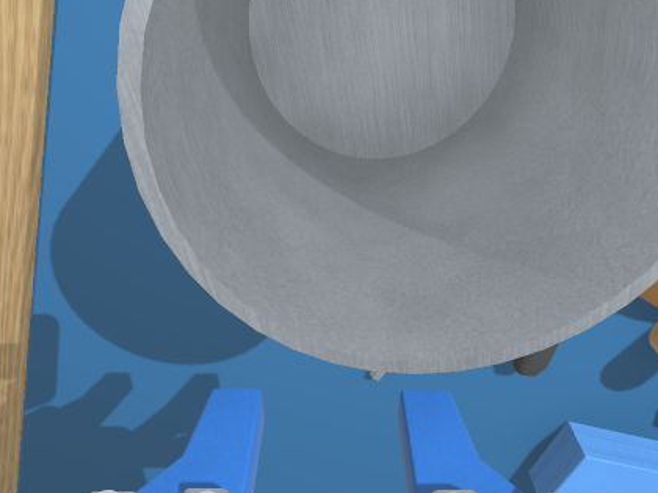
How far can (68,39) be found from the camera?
0.159 metres

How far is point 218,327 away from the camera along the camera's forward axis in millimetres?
219

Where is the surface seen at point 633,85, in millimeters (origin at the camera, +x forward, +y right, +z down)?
(92, 56, -30)

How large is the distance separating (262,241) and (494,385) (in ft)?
0.579

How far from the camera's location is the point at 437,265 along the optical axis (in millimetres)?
114

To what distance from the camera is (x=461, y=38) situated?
0.505 ft

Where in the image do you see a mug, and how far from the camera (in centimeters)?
[428,132], 16.9 centimeters

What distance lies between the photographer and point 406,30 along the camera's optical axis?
15.3 cm

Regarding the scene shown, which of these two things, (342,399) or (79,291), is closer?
(79,291)

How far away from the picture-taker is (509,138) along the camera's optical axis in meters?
0.137

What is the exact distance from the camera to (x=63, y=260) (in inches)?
7.94

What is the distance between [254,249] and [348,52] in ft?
0.289

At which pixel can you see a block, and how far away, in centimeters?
[627, 476], 23.8 centimeters

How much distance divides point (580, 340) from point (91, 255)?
0.211 metres

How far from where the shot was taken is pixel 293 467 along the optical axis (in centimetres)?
26.9

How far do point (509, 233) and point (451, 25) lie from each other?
7.6cm

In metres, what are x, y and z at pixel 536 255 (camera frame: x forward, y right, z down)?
(0.102, 0.042, 0.002)
